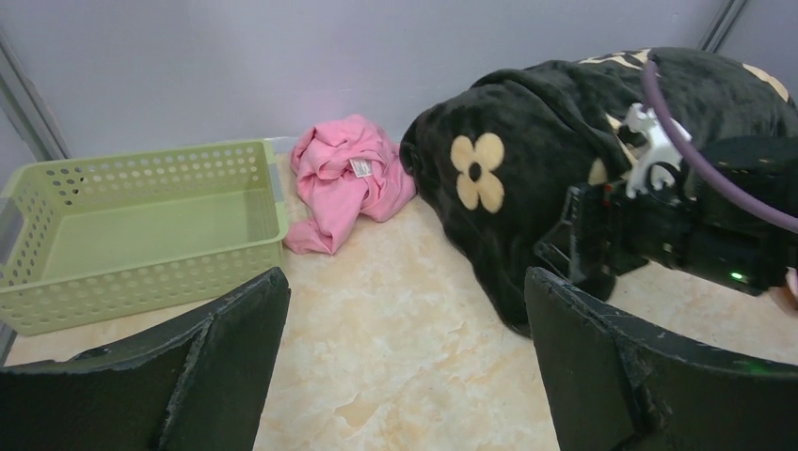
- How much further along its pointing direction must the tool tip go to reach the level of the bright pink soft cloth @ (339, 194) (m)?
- Around 0.315 m forward.
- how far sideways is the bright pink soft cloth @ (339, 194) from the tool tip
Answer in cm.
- Around 9.3 cm left.
